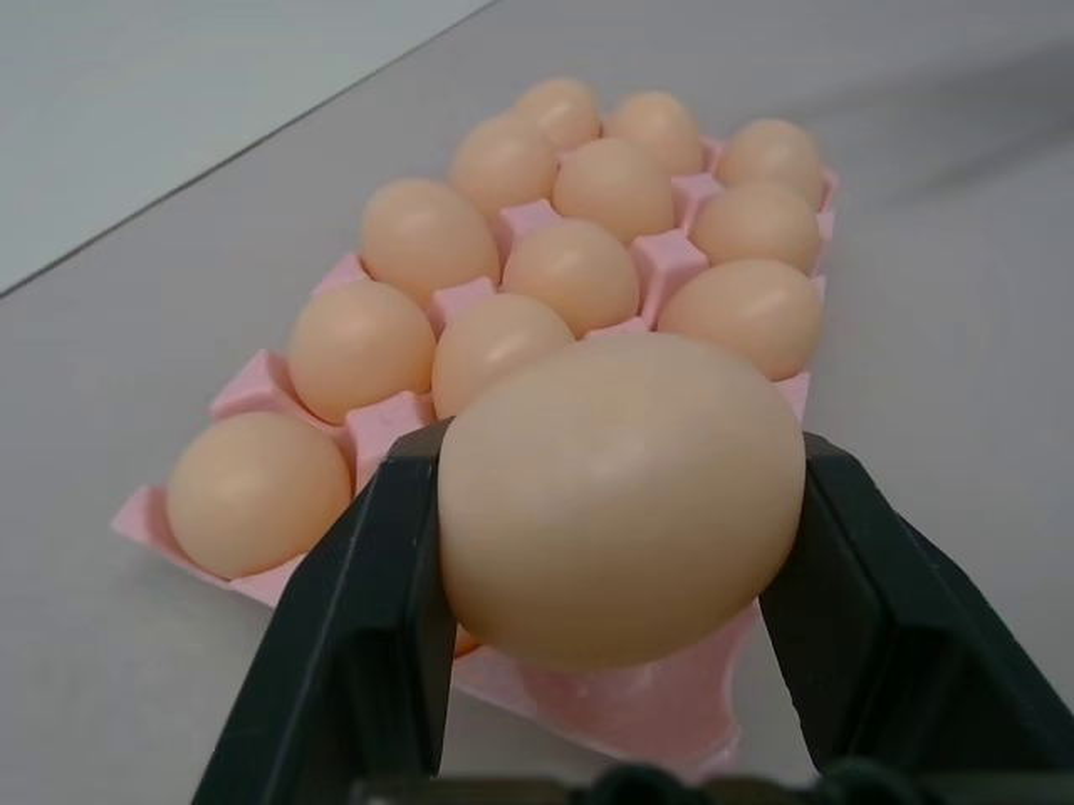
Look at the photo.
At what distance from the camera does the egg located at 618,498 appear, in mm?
68 millimetres, roughly.
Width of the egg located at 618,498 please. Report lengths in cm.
roughly 4.0 centimetres
